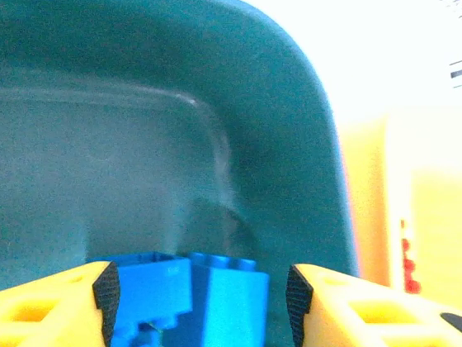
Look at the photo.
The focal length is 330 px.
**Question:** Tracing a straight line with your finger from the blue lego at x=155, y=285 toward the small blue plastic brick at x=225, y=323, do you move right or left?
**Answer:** right

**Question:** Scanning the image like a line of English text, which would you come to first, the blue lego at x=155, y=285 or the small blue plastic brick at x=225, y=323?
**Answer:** the blue lego

